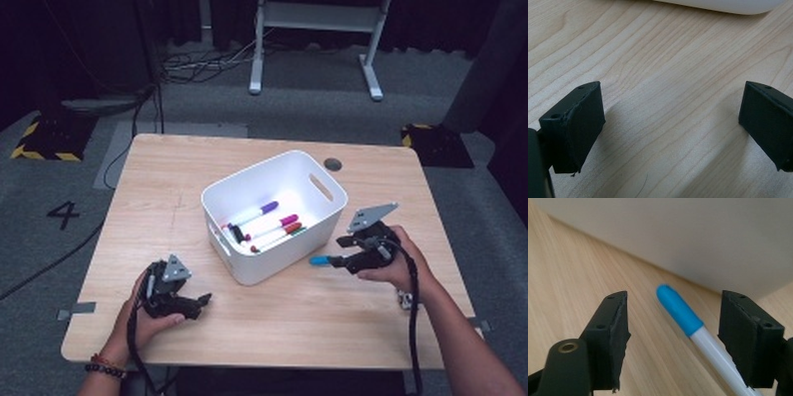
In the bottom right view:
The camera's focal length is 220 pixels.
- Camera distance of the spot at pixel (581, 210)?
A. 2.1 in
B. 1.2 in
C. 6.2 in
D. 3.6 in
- C. 6.2 in
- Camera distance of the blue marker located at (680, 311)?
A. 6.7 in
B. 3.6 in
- A. 6.7 in
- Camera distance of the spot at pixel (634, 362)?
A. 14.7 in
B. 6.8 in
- B. 6.8 in
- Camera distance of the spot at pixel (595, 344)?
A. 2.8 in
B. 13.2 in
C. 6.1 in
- A. 2.8 in
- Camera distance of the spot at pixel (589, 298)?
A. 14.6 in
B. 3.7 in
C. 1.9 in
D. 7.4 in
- D. 7.4 in
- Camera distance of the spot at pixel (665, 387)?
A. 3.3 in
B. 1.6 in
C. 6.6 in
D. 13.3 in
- C. 6.6 in
